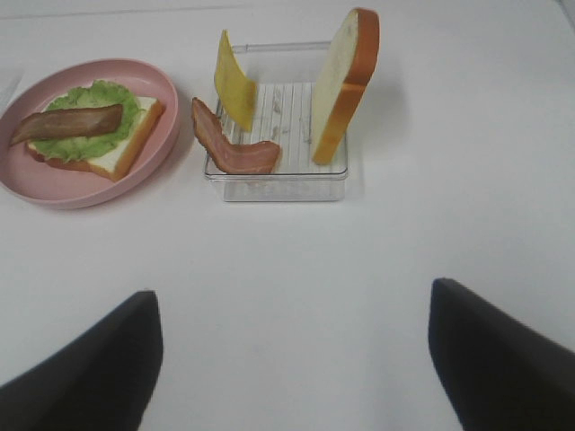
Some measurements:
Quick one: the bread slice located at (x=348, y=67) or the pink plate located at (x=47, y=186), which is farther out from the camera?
The pink plate.

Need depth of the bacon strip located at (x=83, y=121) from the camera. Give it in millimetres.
Approximately 487 mm.

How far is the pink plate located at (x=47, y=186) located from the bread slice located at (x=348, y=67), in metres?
Approximately 0.329 m.

